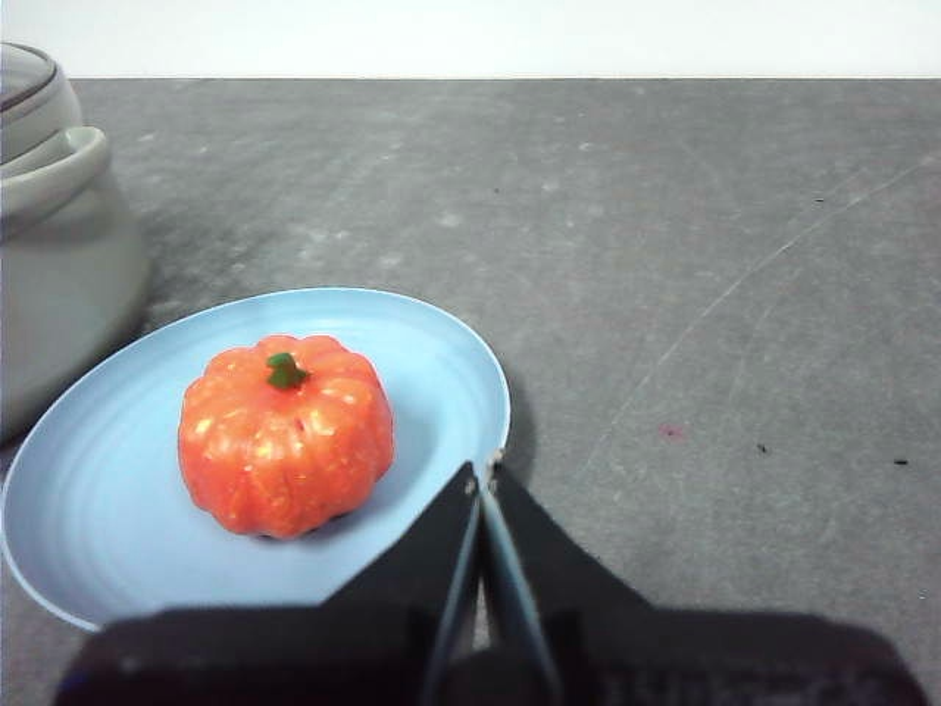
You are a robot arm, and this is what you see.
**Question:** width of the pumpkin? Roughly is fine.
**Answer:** 0.08 m.

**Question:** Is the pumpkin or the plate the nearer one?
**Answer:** The pumpkin.

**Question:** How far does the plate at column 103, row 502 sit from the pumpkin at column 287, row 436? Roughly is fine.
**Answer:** 0.11 m.

